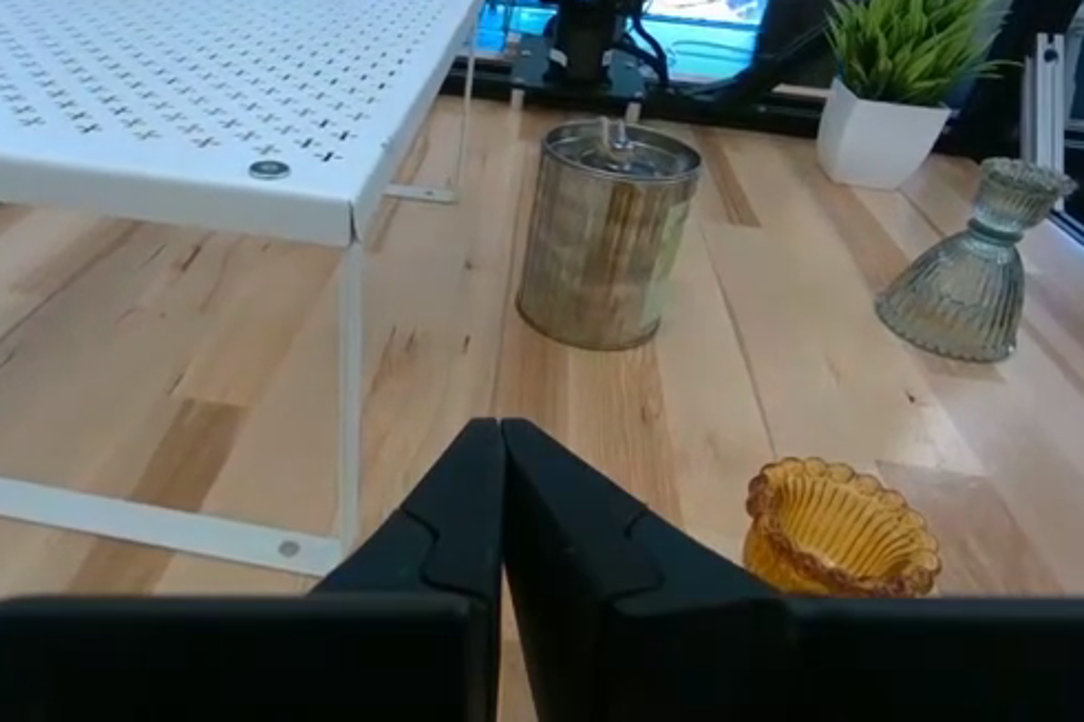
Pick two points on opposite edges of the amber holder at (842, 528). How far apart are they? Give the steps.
Actual span ≈ 4.1 cm
Edges: (752, 524), (930, 529)
Span in pixels = √((930 - 752)² + (529 - 524)²) = 178 px
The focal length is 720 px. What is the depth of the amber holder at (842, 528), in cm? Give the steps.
Distance = focal length · actual span / span in pixels = 720 · 4.1 / 178 = 16.6 cm
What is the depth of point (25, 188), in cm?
19.3
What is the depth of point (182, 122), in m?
0.214
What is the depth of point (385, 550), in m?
0.066
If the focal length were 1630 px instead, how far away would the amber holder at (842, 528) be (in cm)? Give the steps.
Distance = focal length · actual span / span in pixels = 1630 · 4.1 / 178 = 37.5 cm
